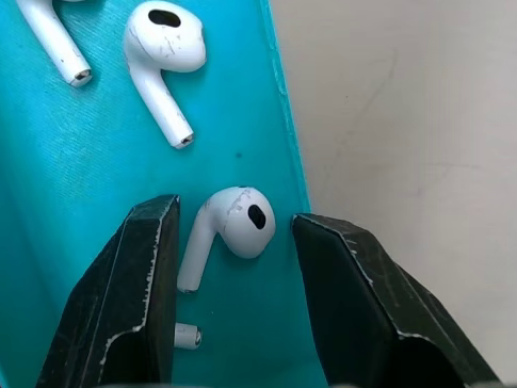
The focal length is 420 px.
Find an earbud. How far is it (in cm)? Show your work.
Pixel: (164, 35)
Edges: (164, 1), (164, 134)
Size in pixels = 134 - 1 = 133 px
Real size ≈ 2.8 cm
Depth = focal length × real size / size in pixels = 420 × 2.8 / 133 = 8.8 cm
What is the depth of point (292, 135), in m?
0.103
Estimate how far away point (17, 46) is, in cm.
9.6
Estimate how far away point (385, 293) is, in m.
0.065
